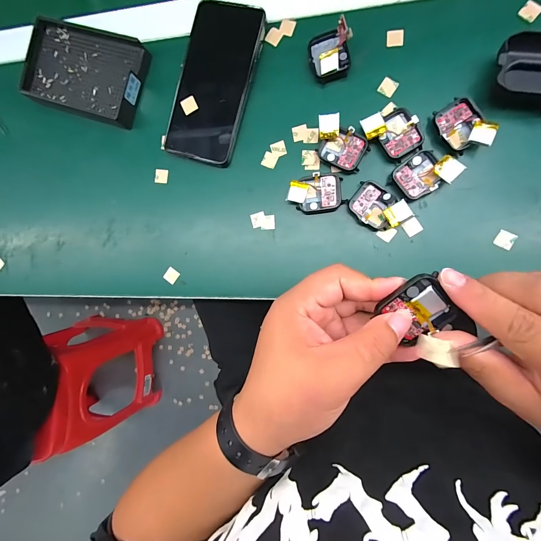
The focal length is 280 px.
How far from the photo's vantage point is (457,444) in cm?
22.2

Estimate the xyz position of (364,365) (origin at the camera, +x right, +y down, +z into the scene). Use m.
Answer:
(0.053, 0.053, 0.155)

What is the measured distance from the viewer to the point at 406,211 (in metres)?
0.264

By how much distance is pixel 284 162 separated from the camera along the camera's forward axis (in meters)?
0.299

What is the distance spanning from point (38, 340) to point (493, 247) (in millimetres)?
922

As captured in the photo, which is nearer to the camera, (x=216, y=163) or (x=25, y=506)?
(x=216, y=163)

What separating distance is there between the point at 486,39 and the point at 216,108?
27.3 cm

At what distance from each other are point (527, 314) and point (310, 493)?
177mm

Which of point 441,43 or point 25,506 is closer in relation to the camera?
point 441,43

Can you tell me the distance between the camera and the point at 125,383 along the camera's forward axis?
121.7 cm

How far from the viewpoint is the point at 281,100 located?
0.973ft

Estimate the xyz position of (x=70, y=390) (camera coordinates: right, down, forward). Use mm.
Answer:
(-527, 315, 729)

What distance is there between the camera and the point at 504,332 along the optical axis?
0.152m

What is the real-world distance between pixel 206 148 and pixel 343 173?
151 millimetres

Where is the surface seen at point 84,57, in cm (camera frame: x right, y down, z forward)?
(-21.5, -24.7, 32.1)

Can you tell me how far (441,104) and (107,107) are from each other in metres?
0.357

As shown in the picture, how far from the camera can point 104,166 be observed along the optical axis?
1.115 ft

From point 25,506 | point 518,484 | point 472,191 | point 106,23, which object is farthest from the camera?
point 25,506

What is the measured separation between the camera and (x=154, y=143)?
32.6 centimetres

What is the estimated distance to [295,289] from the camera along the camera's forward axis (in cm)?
18.2

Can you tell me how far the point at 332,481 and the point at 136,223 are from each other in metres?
0.319

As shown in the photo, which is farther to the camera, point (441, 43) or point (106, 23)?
point (106, 23)

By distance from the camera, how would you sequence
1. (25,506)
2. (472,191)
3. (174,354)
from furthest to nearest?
(25,506), (174,354), (472,191)
